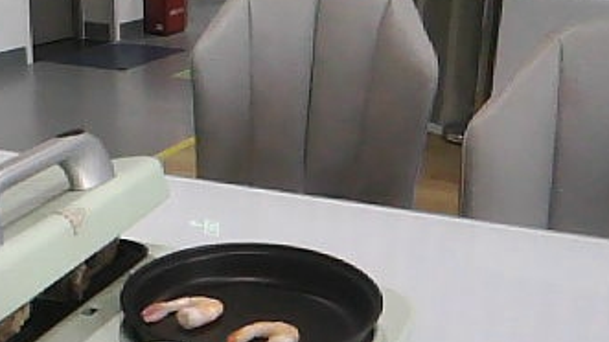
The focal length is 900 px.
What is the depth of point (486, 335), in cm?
69.0
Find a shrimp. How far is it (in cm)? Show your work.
Position in the image: (282, 337)
Endpoints: (227, 337), (298, 337)
Apparent size = 298 - 227 = 71 px
True size ~ 4.3 cm
Distance from the camera = focal length * true size / apparent size = 900 * 4.3 / 71 = 54.5 cm
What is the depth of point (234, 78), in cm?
182.1
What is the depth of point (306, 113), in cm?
187.5
